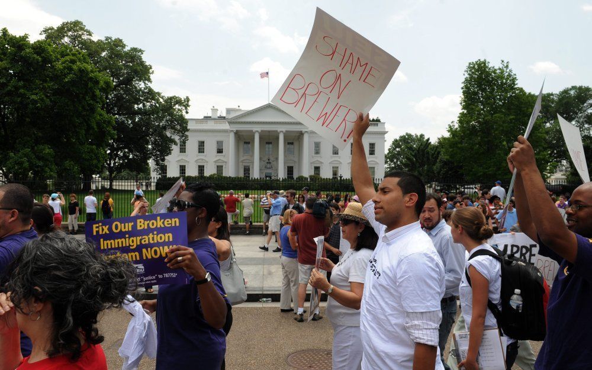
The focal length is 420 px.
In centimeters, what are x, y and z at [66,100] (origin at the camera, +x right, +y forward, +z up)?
(-1526, 2770, 563)

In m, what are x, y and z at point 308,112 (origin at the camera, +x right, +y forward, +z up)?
(0.09, 3.20, 0.55)

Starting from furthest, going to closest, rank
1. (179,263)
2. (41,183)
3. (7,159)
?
(7,159), (41,183), (179,263)

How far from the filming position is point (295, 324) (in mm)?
6590

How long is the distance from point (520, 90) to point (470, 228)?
146 feet

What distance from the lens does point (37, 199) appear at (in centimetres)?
1695

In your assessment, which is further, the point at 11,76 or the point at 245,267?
the point at 11,76

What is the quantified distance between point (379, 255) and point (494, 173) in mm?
42299

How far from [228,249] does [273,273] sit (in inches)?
238

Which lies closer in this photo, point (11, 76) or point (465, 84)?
point (11, 76)

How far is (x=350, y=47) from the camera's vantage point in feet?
9.92

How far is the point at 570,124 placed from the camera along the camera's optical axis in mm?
3615

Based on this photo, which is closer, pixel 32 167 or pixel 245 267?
pixel 245 267

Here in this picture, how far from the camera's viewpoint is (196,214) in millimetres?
2562

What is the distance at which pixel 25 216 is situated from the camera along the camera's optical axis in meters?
2.86

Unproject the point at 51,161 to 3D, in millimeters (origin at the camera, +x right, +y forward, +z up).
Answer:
(-15572, 26484, 1506)

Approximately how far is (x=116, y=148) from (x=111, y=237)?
1858 inches

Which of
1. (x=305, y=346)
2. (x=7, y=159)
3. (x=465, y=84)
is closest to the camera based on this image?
(x=305, y=346)

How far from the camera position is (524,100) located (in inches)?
1598

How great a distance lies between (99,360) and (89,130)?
32.8m

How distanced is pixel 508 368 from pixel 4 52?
3221cm

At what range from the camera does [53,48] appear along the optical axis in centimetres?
2811

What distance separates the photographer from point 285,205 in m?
13.5
